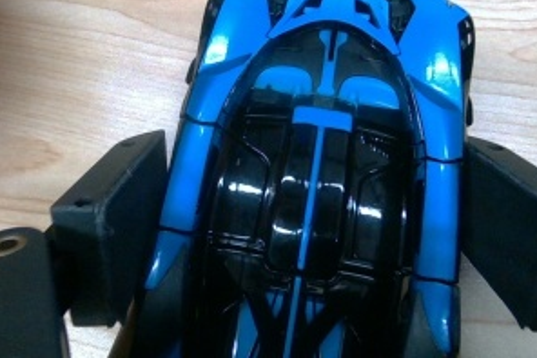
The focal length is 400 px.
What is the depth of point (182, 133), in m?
0.081
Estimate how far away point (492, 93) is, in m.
0.114
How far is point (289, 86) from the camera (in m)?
0.083
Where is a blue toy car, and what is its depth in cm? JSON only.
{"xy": [303, 266], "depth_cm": 7.1}
